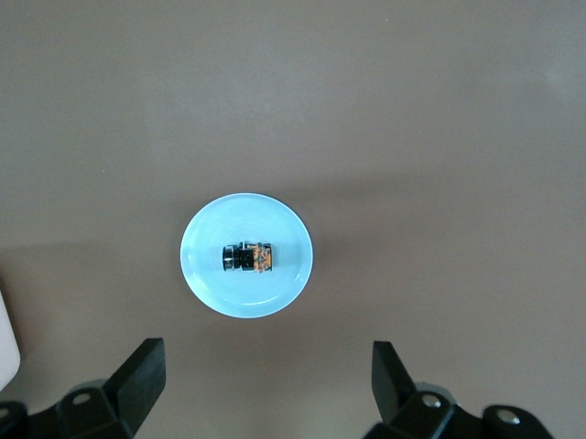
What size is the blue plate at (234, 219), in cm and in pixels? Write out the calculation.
Real size ≈ 18.4 cm
Edges: (200, 209), (291, 300)
Apparent size = √((291 − 200)² + (300 − 209)²) = 129 px
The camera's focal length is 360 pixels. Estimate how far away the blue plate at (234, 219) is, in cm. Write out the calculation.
Distance from the camera = focal length × real size / apparent size = 360 × 18.4 / 129 = 51.3 cm
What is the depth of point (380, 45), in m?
0.466
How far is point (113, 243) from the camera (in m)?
0.503
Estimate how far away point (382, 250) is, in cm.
52.7
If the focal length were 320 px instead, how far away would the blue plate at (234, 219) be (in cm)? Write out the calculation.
Distance from the camera = focal length × real size / apparent size = 320 × 18.4 / 129 = 45.6 cm
